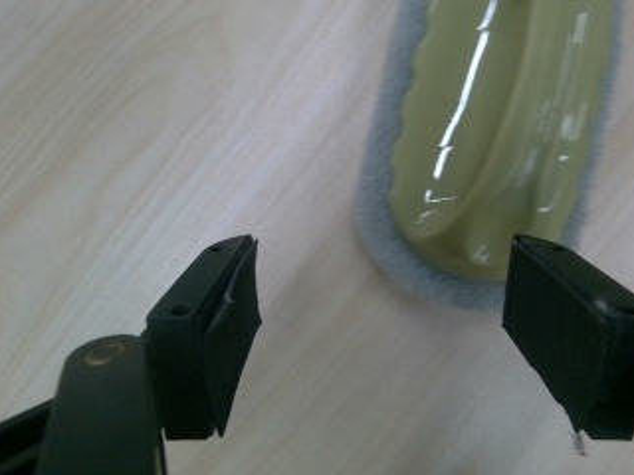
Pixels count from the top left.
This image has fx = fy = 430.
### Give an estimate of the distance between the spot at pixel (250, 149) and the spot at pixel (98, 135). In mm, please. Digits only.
56

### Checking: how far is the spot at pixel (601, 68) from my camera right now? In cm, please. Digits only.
16.0

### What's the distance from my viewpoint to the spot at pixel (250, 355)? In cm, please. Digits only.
16.4

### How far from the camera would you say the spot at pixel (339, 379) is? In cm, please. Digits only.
16.5

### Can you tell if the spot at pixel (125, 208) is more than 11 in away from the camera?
No.

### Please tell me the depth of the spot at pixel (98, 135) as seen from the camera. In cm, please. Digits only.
16.2

